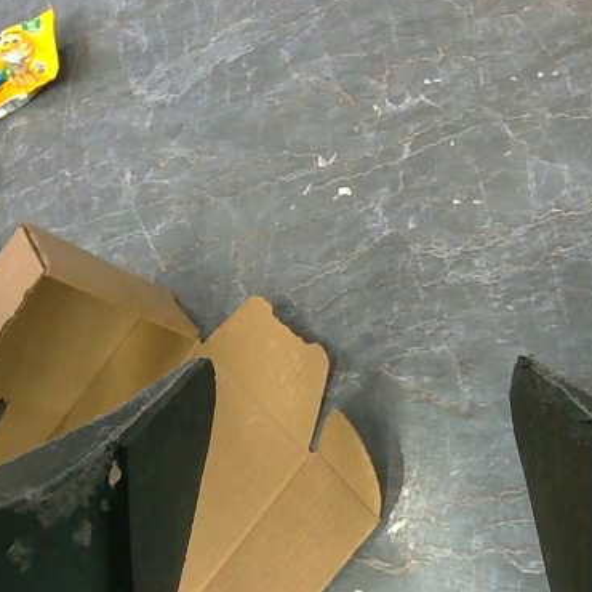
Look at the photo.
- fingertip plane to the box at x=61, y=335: 0.122 metres
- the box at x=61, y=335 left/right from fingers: left: 0.164 metres
